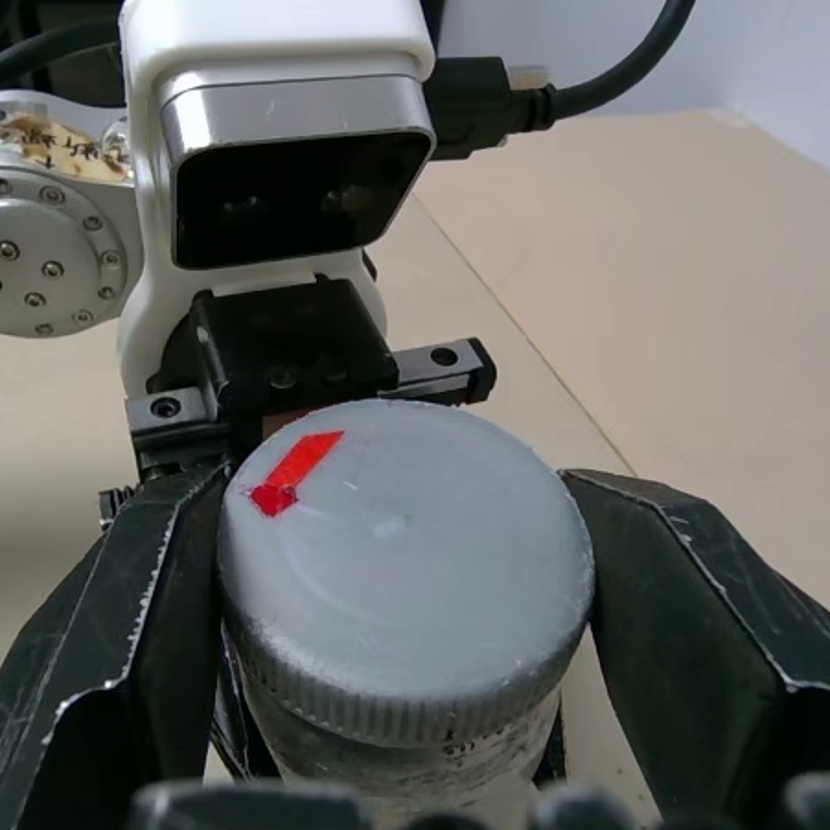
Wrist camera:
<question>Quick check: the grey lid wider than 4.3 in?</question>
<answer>No</answer>
